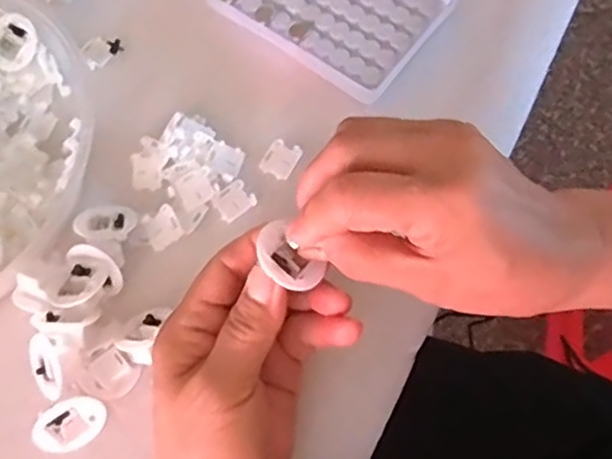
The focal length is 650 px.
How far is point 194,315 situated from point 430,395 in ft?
0.784

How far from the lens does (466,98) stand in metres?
0.383

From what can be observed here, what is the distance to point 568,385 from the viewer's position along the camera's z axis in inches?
17.69

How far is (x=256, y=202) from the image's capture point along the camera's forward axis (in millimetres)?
364

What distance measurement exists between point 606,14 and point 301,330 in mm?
1227

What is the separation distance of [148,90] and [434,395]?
0.286 meters

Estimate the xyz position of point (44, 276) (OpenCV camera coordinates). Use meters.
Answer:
(-0.135, 0.024, 0.335)

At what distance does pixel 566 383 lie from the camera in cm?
45.0

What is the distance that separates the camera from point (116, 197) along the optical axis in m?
0.377

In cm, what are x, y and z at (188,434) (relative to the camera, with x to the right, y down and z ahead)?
(-4.7, 8.2, 25.7)

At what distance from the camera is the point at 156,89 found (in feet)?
1.315

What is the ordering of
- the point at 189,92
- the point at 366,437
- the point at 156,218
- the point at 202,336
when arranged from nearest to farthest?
the point at 202,336, the point at 366,437, the point at 156,218, the point at 189,92

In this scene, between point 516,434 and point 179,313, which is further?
point 516,434

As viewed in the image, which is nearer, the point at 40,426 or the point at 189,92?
the point at 40,426

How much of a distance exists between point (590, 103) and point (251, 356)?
1086mm

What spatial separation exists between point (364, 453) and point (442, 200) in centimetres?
15.3

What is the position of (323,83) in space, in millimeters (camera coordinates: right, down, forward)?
(10, -87, 381)

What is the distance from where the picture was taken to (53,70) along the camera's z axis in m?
0.391

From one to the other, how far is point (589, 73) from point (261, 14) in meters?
0.992

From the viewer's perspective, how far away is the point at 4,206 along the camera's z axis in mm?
352

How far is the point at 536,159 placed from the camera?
1.141 meters

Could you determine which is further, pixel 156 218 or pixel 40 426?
pixel 156 218

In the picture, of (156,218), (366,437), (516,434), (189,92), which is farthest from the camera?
(516,434)
